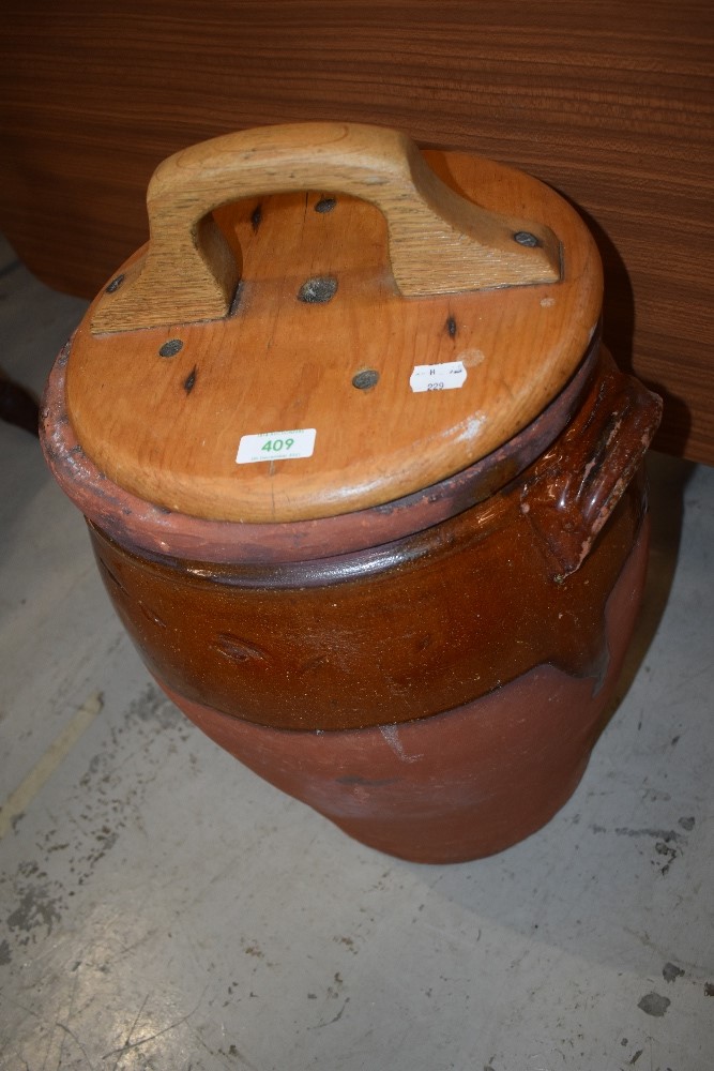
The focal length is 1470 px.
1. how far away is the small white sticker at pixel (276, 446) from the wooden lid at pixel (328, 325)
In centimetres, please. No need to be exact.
Roughly 10 centimetres in a straight line.
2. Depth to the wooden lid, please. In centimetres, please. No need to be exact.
Looks like 86 centimetres.
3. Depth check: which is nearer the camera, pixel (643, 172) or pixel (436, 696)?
Pixel (436, 696) is the nearer one.
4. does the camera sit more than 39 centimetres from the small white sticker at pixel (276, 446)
yep
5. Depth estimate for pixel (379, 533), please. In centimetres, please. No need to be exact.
Close to 79 centimetres.
